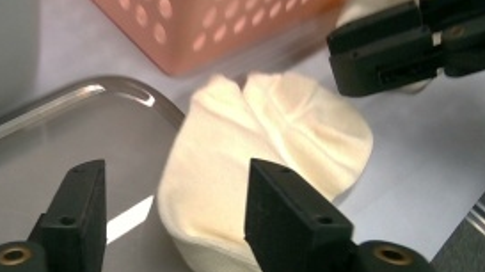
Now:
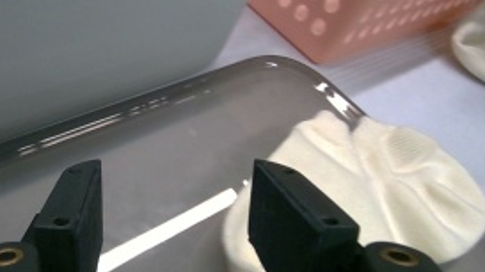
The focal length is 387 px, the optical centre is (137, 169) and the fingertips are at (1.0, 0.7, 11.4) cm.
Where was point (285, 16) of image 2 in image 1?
[129, 20]
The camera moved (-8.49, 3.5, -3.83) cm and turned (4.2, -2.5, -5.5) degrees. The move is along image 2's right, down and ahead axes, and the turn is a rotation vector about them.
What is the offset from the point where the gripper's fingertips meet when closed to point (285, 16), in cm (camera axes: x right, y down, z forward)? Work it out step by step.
Same point in image 1: (129, 20)
Lens distortion: small
Without the rotation = (129, 20) rotated by (-4.2, 2.5, 5.5) degrees = (158, 52)
Parallax in x = 158 - 285 = -127 px
Pixels from centre = 158 - 137 = 21 px
Depth = (focal length * move right - pixels from centre * move ahead) / parallax = (387 * (-8.49) - 21 * (-3.83)) / (-127) = (-3285.63 - (-80.43)) / (-127) = -3205.2 / (-127) = 25.2 cm
Right of the camera = (x - centre x) * depth / focal length = (285 - 137) * 25.2 / 387 = 9.6 cm
Down from the camera = (y - centre y) * depth / focal length = (16 - 169) * 25.2 / 387 = -10.0 cm
From the fingertips = (right, down, depth) - fingertips = (9.6, -10.0, 25.2) - (1.0, 0.7, 11.4) = (8.6, -10.7, 13.8) cm
Between the fingers? no
